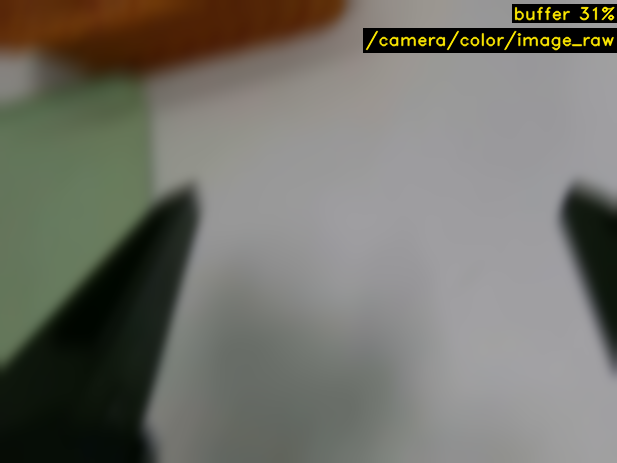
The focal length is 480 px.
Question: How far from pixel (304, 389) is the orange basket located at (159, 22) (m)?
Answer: 0.28 m

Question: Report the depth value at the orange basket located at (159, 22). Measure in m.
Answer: 0.35 m

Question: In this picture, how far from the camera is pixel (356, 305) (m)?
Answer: 0.30 m

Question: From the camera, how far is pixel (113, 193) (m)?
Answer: 0.37 m

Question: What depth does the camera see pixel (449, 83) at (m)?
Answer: 0.36 m

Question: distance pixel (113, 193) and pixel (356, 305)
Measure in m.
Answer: 0.21 m

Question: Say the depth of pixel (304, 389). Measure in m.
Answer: 0.28 m

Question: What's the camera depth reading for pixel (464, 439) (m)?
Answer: 0.26 m

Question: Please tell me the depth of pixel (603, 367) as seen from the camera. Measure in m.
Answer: 0.26 m

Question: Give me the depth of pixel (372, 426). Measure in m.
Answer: 0.27 m

